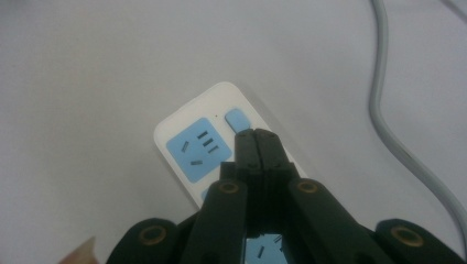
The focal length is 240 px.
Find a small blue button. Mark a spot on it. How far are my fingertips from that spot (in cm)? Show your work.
Where the fingertips would meet: at (252, 145), depth ≈ 11.2 cm
Small blue button: at (237, 118), depth ≈ 16.8 cm
Forward = object depth − fingertip depth = 16.8 − 11.2 = 5.6 cm
Right of the fingertips ≈ -0.6 cm
Down from the fingertips ≈ -1.6 cm
Total distance = √(forward² + right² + down²) = √(5.6² + (-0.6)² + (-1.6)²) = 5.9 cm
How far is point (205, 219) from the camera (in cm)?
6.0
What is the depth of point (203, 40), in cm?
21.0
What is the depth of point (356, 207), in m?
0.186
